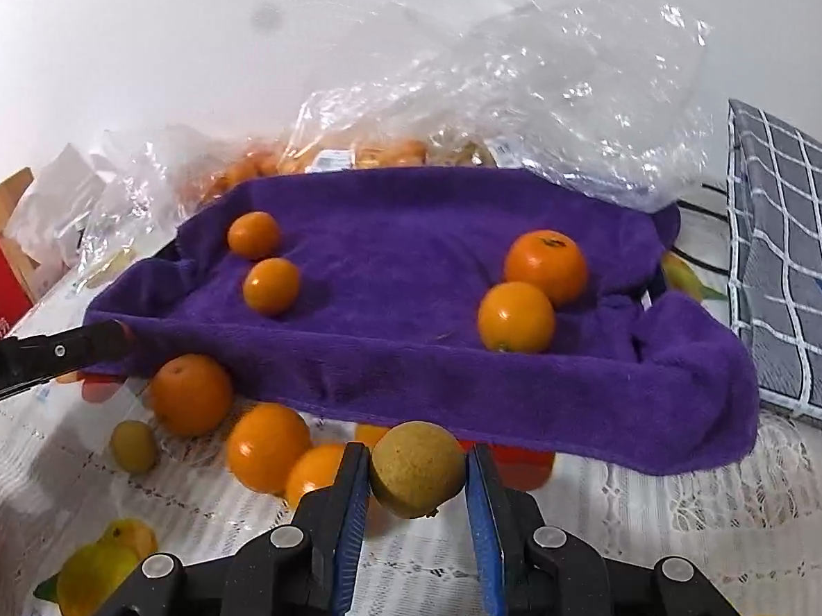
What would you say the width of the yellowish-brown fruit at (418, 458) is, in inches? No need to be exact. approximately 1 inch
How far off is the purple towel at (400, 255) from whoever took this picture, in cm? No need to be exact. approximately 28 centimeters
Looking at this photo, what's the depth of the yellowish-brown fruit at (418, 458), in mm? approximately 107 millimeters
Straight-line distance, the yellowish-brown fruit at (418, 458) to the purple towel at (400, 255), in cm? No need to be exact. approximately 19 centimeters
